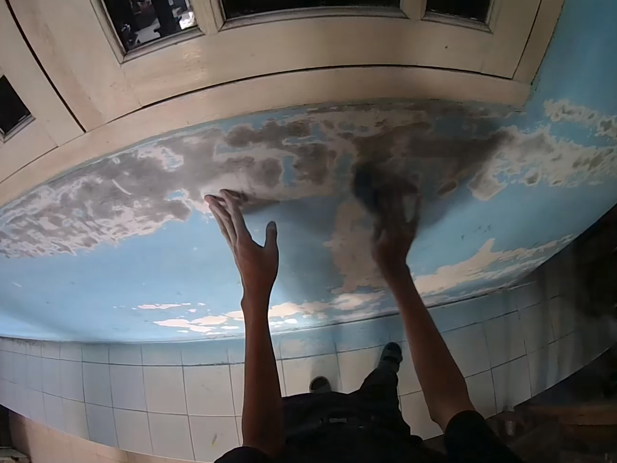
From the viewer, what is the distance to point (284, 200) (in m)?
0.48

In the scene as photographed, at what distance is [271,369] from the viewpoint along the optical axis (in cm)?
41.0

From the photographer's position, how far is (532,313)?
55.73 inches

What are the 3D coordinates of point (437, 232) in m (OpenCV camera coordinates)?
(0.318, 0.000, 0.664)

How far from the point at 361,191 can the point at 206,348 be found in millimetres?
1478

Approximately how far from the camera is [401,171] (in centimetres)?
43.6

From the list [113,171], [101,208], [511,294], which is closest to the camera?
[113,171]

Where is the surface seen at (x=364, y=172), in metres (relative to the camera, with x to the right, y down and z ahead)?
(0.084, -0.090, 0.426)

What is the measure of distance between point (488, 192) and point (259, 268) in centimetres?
47.5

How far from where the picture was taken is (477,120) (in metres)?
0.34

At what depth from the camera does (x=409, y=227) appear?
0.49 meters

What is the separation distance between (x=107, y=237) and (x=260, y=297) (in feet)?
1.17

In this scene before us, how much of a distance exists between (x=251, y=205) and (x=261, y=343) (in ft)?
0.75

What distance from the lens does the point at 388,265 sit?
48.8 centimetres

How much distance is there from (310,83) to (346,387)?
58.77 inches

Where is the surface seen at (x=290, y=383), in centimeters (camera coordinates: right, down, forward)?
(-10.0, 80.6, 138.2)

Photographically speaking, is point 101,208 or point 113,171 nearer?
point 113,171

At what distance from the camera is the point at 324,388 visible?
4.340 ft

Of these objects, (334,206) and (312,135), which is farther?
(334,206)

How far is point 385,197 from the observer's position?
1.491ft

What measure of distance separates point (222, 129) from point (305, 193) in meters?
0.19

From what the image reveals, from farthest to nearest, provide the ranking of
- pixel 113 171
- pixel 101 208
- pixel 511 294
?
pixel 511 294 → pixel 101 208 → pixel 113 171
